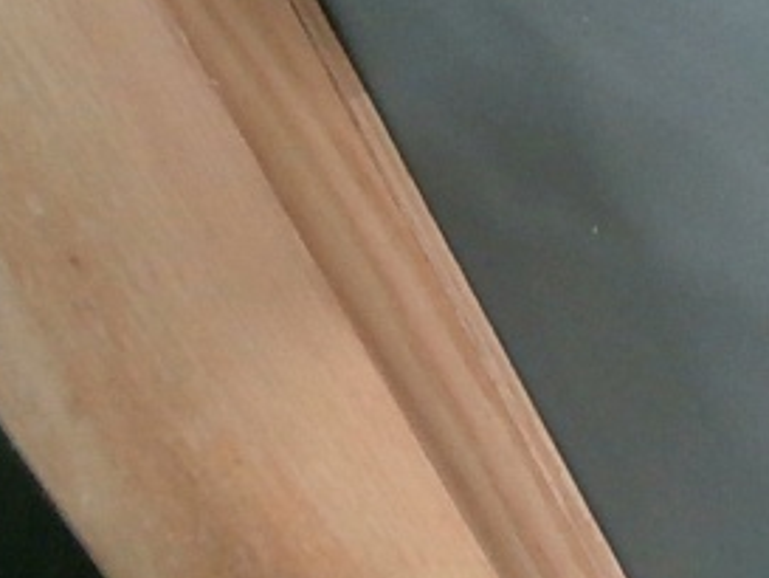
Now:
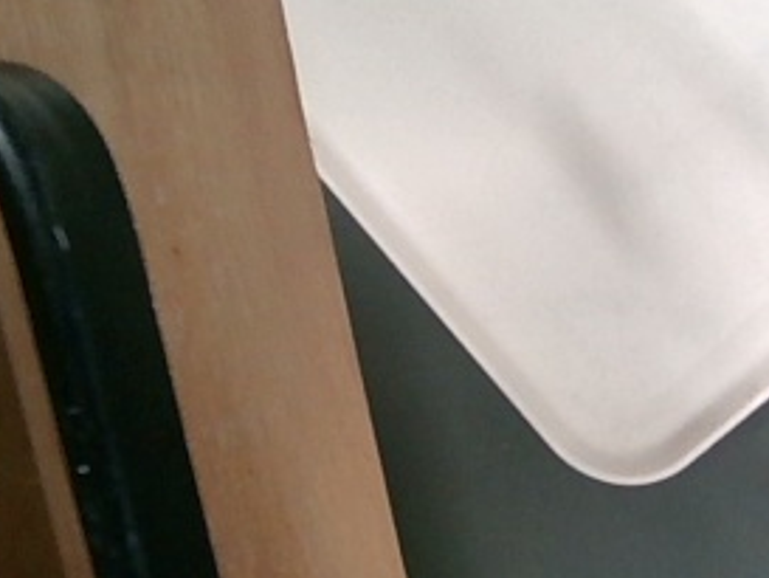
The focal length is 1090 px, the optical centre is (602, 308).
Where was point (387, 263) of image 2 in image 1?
out of view
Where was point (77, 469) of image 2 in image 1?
on the gripper
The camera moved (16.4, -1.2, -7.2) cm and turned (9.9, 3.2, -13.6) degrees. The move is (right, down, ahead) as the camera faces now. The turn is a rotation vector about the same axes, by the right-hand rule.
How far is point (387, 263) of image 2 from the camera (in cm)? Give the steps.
Same point in image 1: out of view, so can't triangulate
Estimated depth ~ 39.5 cm
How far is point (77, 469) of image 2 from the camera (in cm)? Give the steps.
Same point in image 1: it moves with the camera, so can't triangulate
Estimated depth ~ 11.1 cm
